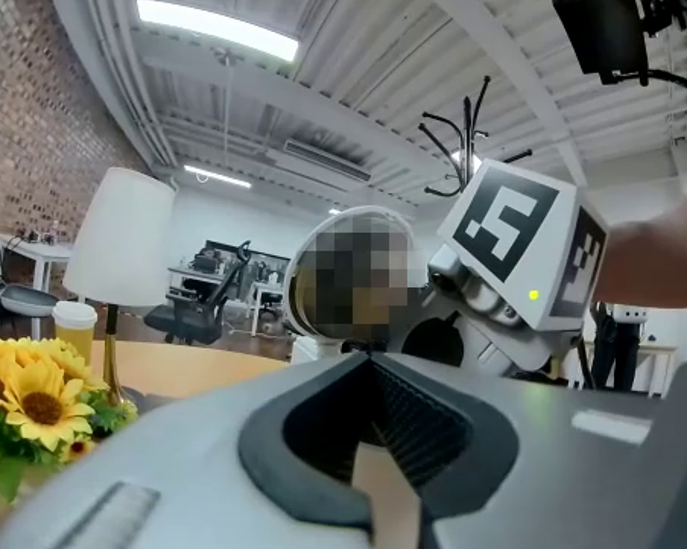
estimated depth of the spot at (268, 151): 2.9 m
camera distance difference the spot at (359, 49) vs the spot at (522, 53): 0.4 m
further back: the spot at (186, 90) or the spot at (471, 145): The spot at (186, 90)
